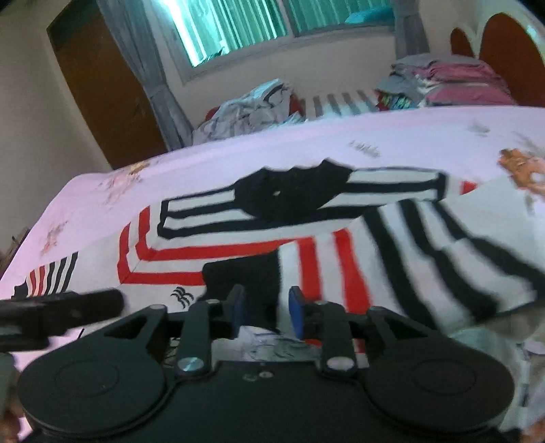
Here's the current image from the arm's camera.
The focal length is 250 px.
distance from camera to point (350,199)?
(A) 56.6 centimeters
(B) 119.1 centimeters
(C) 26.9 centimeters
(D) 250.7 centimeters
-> C
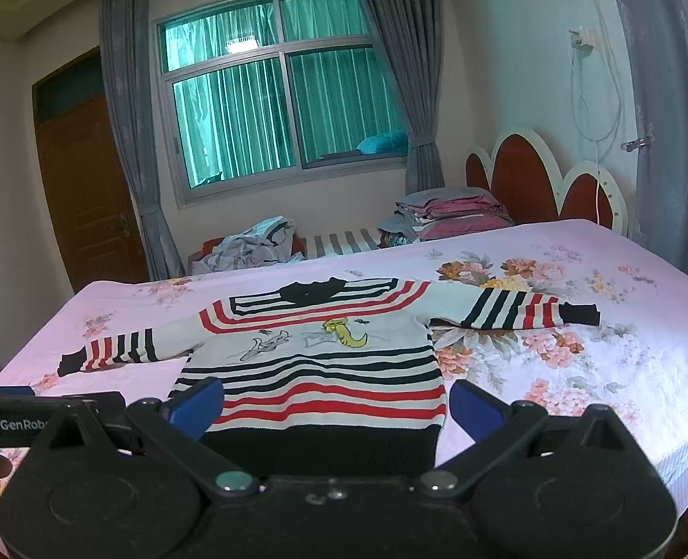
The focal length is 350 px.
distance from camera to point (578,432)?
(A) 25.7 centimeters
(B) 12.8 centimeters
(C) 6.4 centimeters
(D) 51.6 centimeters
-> C
